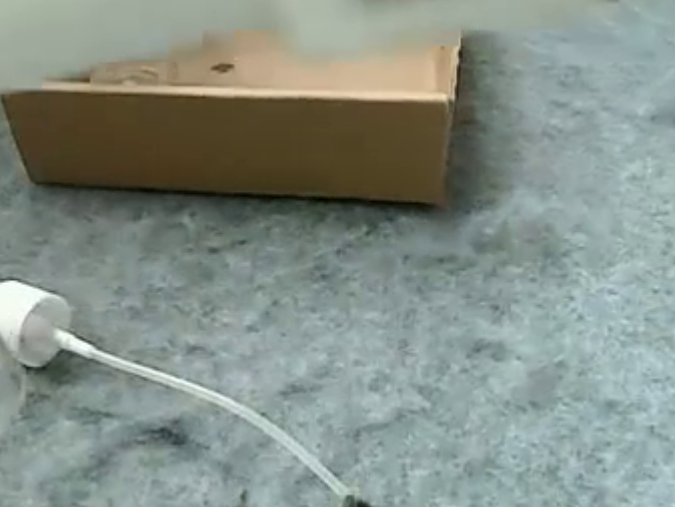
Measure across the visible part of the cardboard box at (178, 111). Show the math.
Actual size ~ 14.8 cm
Edges: (4, 104), (449, 122)
Size in pixels = sqrt((449 - 4)**2 + (122 - 104)**2) = 445 px
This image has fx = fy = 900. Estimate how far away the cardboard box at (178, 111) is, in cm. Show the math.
Distance from the camera = focal length * actual size / size in pixels = 900 * 14.8 / 445 = 29.9 cm
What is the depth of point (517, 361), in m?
0.271
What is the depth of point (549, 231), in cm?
30.8
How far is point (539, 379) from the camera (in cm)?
26.6
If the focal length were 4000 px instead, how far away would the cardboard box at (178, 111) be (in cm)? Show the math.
Distance from the camera = focal length * actual size / size in pixels = 4000 * 14.8 / 445 = 133.0 cm
